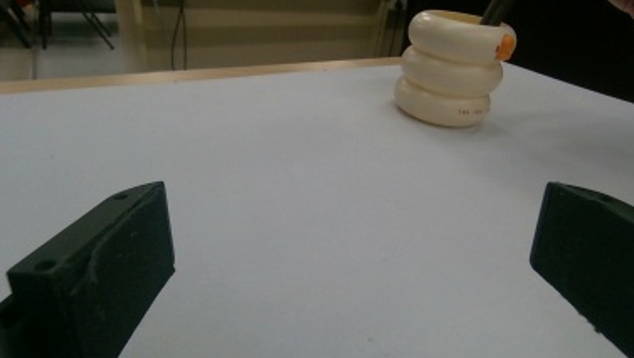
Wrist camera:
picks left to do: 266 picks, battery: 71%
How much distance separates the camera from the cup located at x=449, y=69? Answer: Approx. 13.8 in.
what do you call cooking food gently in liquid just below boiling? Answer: simmering
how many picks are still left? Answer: 266 picks
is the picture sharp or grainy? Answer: grainy
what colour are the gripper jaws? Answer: very dark green or black
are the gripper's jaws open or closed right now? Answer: the jaws are wide open.
